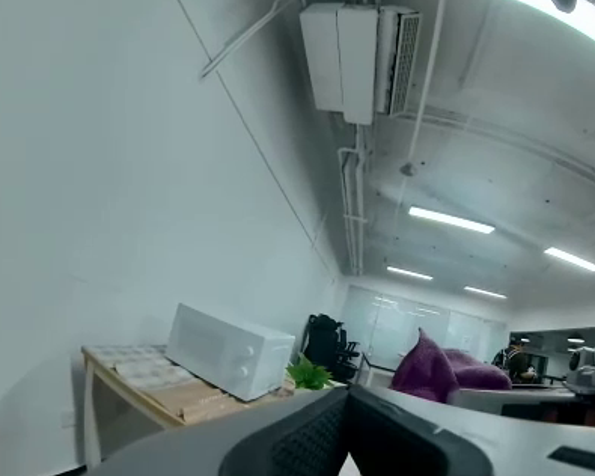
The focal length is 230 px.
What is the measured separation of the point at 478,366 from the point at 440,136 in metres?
3.297

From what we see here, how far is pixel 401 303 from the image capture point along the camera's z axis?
17.006 ft

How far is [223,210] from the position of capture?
151.3 cm

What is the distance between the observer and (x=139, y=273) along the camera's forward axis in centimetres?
100.4

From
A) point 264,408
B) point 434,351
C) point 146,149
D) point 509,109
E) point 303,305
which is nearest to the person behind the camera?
point 264,408

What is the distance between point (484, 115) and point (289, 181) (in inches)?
83.41

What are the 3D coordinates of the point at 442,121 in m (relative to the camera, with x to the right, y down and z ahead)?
(1.380, -1.244, 1.935)

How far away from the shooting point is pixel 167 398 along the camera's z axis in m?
0.547

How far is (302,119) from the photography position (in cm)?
220.9

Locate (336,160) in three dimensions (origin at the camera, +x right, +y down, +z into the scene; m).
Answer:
(0.562, -1.187, 3.401)

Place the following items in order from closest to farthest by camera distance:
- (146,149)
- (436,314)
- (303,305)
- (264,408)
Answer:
1. (264,408)
2. (146,149)
3. (303,305)
4. (436,314)

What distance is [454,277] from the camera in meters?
5.105

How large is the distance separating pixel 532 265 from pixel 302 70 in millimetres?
6028

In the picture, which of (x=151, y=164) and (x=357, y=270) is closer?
(x=151, y=164)

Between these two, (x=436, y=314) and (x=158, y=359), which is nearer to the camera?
(x=158, y=359)

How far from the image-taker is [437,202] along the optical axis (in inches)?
145.32

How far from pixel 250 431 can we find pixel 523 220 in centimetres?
487.9

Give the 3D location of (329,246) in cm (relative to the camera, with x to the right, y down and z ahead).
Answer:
(56.5, 14.2, 409.8)

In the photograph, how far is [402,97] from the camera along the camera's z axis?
1676 millimetres

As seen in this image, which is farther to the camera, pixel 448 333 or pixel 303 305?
pixel 448 333

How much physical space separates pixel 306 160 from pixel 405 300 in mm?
4463

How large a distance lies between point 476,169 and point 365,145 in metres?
1.864

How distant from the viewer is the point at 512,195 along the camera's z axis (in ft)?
8.648
